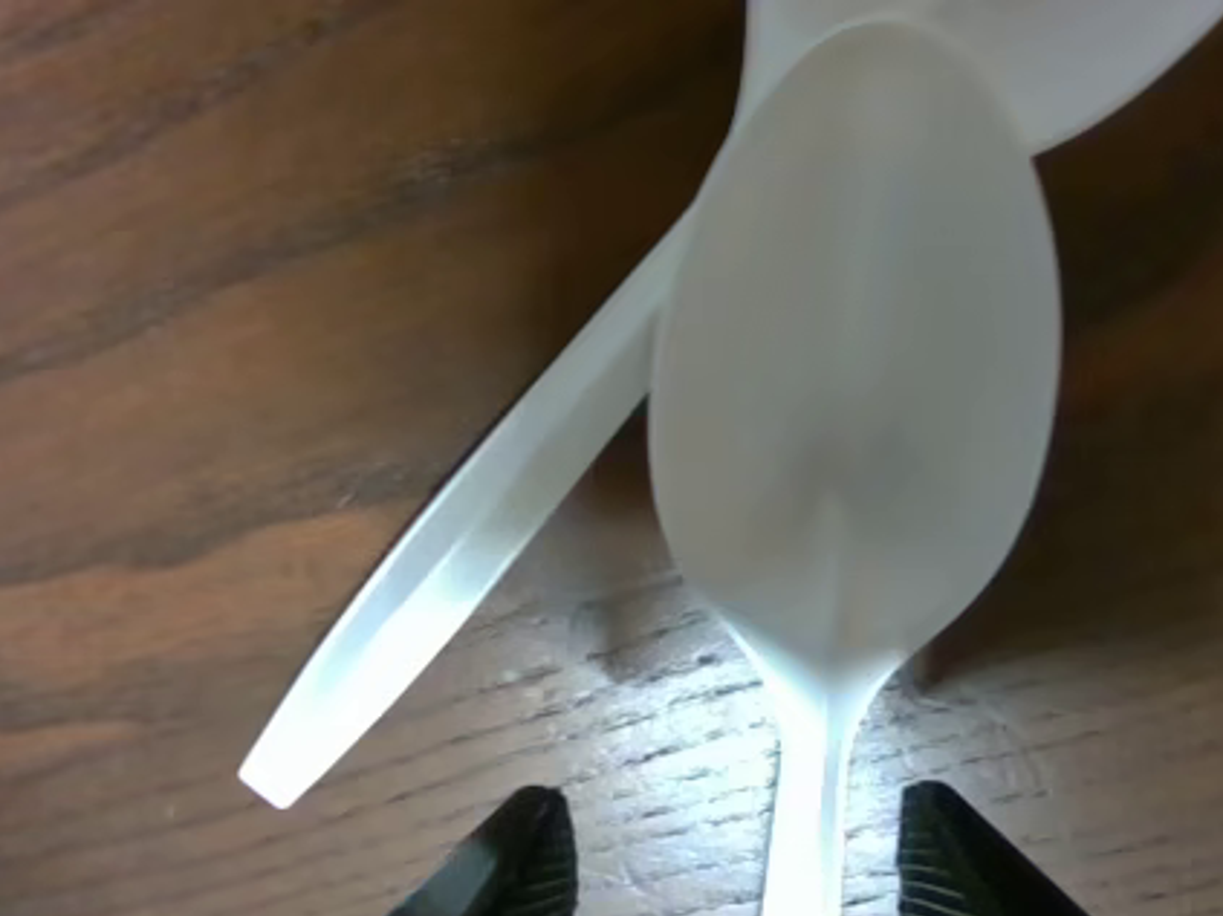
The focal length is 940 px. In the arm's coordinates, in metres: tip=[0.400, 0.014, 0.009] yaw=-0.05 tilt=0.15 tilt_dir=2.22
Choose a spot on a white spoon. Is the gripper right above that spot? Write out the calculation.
White spoon: pixel (860, 336)
Spot straight below the gripper: (736, 747)
Offset right in the picture ~ 0.012 m
Offset up in the picture ~ 0.052 m
Picture right, in the arm's axes = (cos(yaw), sin(yaw)) = (cos(-0.05), sin(-0.05)) = (0.999, -0.050)
Picture up, in the arm's axes = (-sin(yaw), cos(yaw)) = (0.050, 0.999)
Move = offset right * picture right + offset up * picture up = 0.012 * (0.999, -0.050) + 0.052 * (0.050, 0.999) = (0.015, 0.051) m
Goal = tip + move = (0.400, 0.014) + (0.015, 0.051) = (0.415, 0.065) m
Distance to move = sqrt(0.015**2 + 0.051**2) = 0.053 m
Lined up (within 0.02 m)? 0.053 >= 0.02, so no
